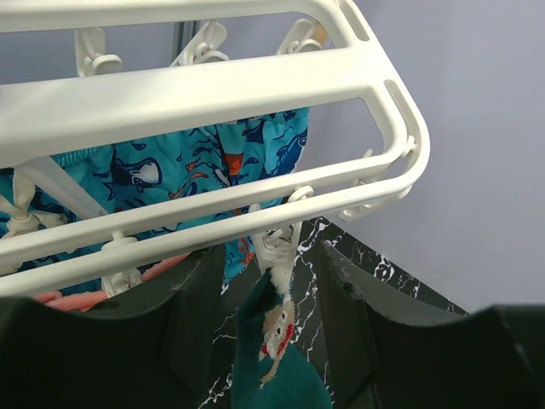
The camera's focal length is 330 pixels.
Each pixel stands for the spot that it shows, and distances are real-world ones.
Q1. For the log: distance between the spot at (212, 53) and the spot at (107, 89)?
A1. 8.0 centimeters

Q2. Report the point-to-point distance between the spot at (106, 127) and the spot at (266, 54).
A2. 46.3 centimeters

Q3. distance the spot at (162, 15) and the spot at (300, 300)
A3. 54.1 centimeters

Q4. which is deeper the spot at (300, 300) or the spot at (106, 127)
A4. the spot at (300, 300)

